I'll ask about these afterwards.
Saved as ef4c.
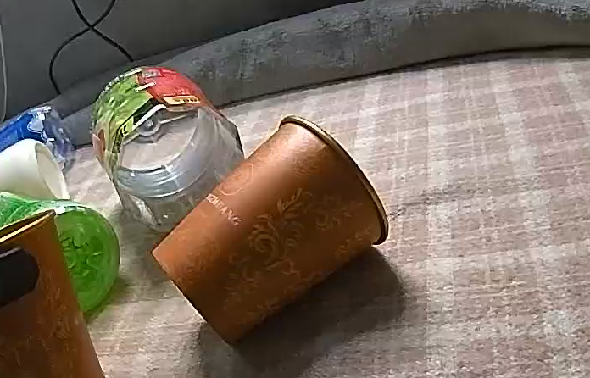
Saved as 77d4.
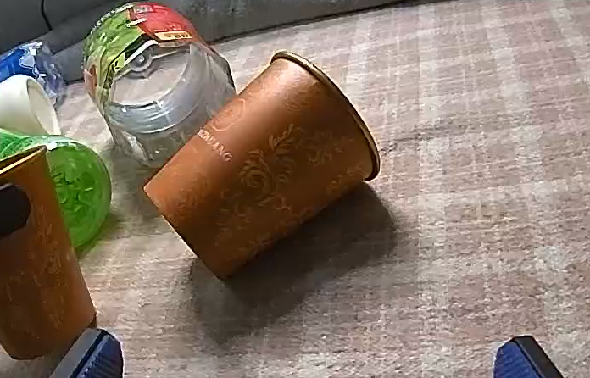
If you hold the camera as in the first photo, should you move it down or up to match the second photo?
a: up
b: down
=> b
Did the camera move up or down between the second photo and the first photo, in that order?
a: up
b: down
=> a
